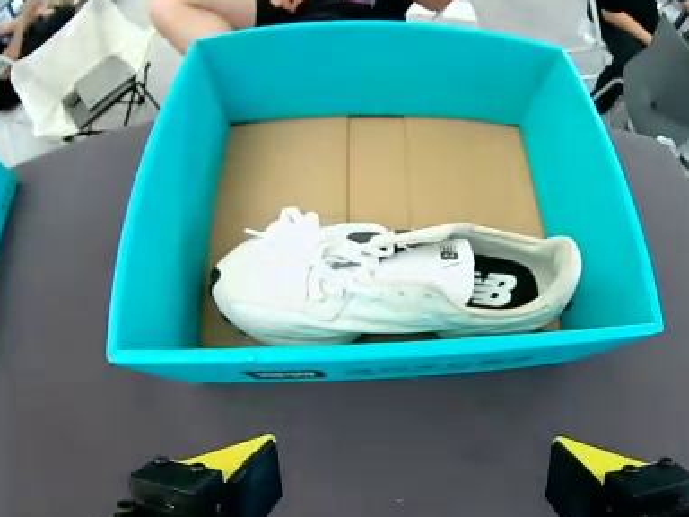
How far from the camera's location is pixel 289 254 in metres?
0.278

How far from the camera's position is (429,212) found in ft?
1.236

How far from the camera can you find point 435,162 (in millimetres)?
400

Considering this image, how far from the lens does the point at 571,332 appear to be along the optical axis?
19.1cm

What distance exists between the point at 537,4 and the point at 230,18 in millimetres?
2261

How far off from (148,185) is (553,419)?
1.324ft

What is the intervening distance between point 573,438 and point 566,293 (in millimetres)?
172

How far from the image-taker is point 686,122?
0.666 m

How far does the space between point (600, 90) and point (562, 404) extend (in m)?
1.423

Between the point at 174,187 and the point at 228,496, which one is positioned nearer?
the point at 228,496

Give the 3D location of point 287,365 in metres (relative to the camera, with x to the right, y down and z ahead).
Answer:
(-0.033, 0.060, 0.208)

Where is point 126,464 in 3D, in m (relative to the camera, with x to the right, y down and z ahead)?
(-0.234, 0.192, 0.296)

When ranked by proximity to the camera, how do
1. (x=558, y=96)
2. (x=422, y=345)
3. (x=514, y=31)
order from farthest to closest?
(x=514, y=31)
(x=558, y=96)
(x=422, y=345)

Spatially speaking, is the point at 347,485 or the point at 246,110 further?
the point at 246,110

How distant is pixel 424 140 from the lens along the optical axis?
41.1 centimetres

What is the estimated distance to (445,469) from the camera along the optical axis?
28.6 cm

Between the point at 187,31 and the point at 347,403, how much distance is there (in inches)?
32.64

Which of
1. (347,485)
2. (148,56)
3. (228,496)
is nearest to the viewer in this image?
(228,496)

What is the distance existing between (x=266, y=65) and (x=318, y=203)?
0.520 ft

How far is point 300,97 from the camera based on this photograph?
39.7 cm

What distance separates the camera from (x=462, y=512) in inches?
10.56

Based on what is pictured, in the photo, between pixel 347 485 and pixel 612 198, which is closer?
pixel 612 198

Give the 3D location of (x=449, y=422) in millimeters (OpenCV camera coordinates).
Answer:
(90, 145, 302)
